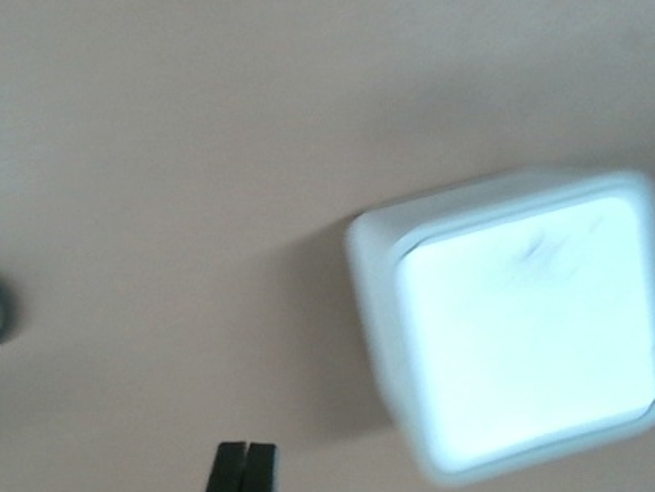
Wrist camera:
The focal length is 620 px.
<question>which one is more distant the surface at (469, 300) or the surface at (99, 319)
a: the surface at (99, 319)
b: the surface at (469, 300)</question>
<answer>a</answer>
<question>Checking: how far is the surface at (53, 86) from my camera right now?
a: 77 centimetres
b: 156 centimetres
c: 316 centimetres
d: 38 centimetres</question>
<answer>d</answer>
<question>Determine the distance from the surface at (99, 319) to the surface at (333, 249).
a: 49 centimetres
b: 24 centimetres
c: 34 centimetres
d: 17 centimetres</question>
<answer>d</answer>
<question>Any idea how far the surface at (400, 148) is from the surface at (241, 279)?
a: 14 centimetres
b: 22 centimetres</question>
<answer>a</answer>
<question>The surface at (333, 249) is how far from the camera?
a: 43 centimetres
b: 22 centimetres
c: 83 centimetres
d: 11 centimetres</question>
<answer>a</answer>
